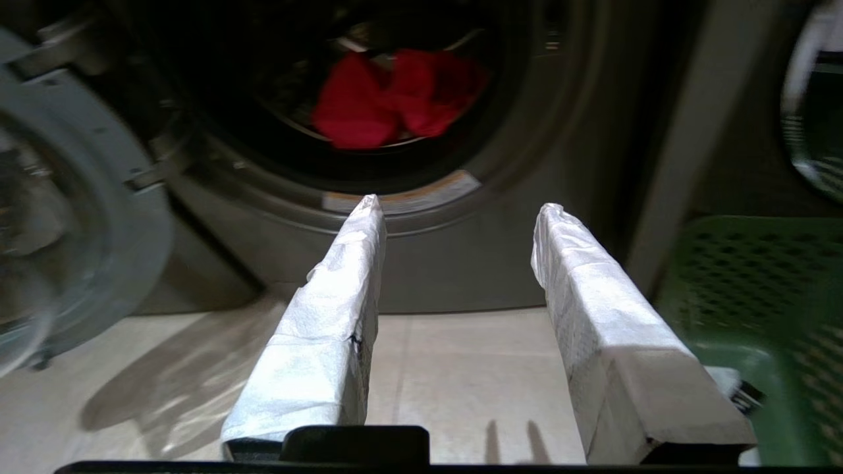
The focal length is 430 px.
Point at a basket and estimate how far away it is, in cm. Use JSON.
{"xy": [757, 282], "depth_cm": 64.5}
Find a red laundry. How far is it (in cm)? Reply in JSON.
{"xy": [394, 99], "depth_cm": 63.0}
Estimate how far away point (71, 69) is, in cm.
44.2
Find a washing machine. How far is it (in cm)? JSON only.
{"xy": [460, 270], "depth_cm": 73.8}
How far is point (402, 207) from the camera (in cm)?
64.9
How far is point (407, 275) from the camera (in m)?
0.758
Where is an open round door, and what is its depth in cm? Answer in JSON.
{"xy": [59, 231], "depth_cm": 50.2}
